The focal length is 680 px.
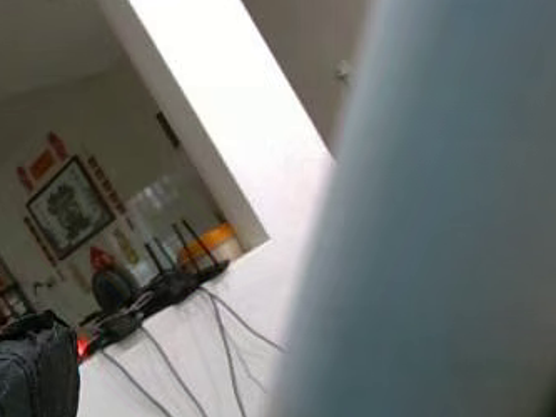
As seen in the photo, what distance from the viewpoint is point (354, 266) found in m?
0.07

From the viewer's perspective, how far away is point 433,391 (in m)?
0.07

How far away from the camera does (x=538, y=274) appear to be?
6.3cm

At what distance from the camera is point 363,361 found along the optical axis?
0.239ft

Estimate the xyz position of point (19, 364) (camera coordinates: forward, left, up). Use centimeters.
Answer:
(8.0, 3.2, -1.9)

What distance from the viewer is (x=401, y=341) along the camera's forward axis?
6.7 cm

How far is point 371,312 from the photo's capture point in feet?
0.23

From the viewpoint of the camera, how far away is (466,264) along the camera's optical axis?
2.47 inches

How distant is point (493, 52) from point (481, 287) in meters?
0.02

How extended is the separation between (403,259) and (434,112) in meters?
0.01

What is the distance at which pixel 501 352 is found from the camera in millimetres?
66

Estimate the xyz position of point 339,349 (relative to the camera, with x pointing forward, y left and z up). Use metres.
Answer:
(0.075, -0.007, -0.016)

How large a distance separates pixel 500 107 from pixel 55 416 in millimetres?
68

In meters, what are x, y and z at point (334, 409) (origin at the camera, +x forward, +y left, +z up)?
(0.075, -0.006, -0.023)

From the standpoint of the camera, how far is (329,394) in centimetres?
7.6
